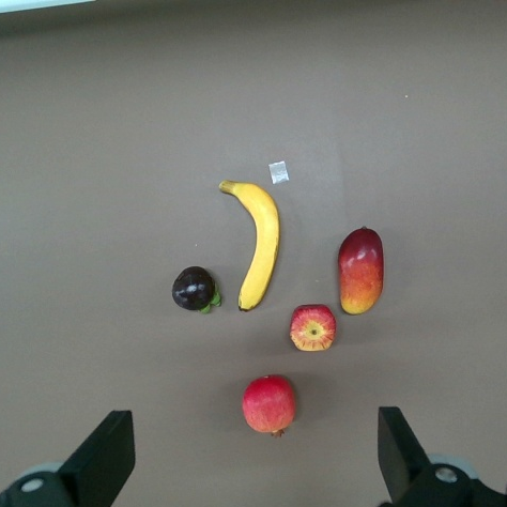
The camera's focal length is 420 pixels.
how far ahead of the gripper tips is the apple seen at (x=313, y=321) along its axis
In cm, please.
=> ~40 cm
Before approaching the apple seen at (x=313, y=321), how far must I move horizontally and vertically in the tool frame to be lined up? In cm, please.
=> Right: 5 cm and down: 5 cm
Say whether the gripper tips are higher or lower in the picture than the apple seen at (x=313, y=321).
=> Lower
